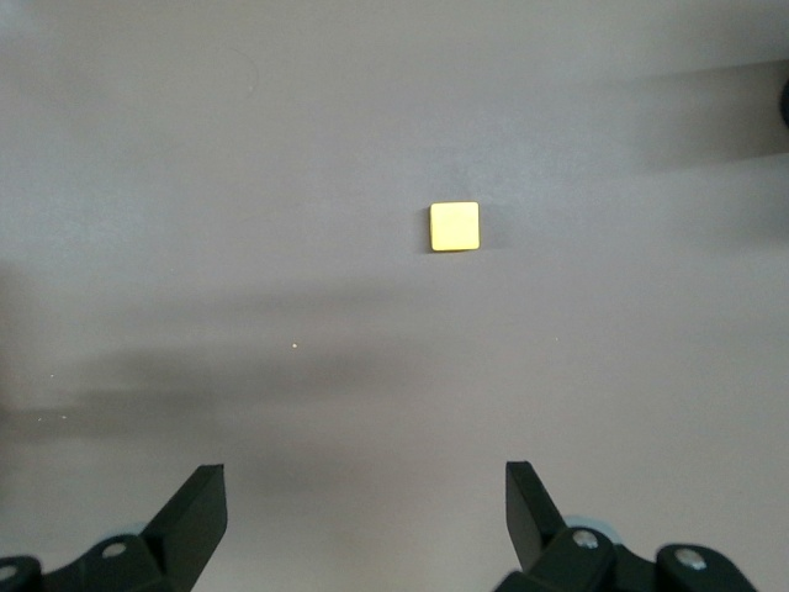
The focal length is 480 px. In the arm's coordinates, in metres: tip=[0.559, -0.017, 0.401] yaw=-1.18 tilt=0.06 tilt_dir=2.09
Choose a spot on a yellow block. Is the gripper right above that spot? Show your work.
Yellow block: pixel (454, 226)
Where the gripper would land: (406, 305)
Error right in the image ≈ 0.053 m
Error up in the image ≈ 0.092 m
Image right, in the arm's axes = (cos(yaw), sin(yaw)) = (cos(-1.18), sin(-1.18)) = (0.381, -0.925)
Image up, in the arm's axes = (-sin(yaw), cos(yaw)) = (0.925, 0.381)
Move = error right × image right + error up × image up = 0.053 × (0.381, -0.925) + 0.092 × (0.925, 0.381) = (0.105, -0.014) m
Goal = tip + move = (0.559, -0.017) + (0.105, -0.014) = (0.664, -0.031) m
Length of the move = √(0.105² + (-0.014)²) = 0.106 m
Lined up (within 0.02 m)? 0.106 ≥ 0.02, so no
